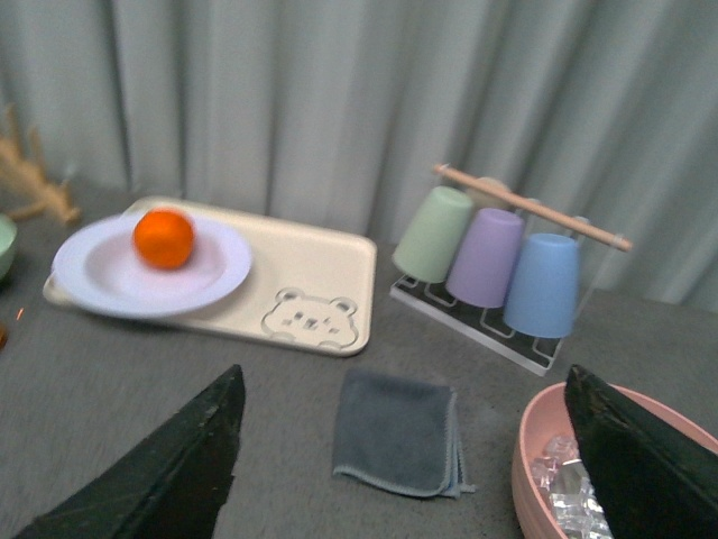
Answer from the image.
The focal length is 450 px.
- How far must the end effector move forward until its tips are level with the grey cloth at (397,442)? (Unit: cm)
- Roughly 21.4 centimetres.
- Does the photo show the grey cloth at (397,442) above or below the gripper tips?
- Below.
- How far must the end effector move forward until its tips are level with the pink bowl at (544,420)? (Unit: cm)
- Roughly 21.0 centimetres.
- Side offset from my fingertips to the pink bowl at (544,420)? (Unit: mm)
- Right by 160 millimetres.
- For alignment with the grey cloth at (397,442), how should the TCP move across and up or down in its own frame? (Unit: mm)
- Right by 28 millimetres, then down by 283 millimetres.
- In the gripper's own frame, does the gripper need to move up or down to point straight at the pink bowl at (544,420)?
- Down.
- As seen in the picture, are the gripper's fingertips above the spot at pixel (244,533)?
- Yes.
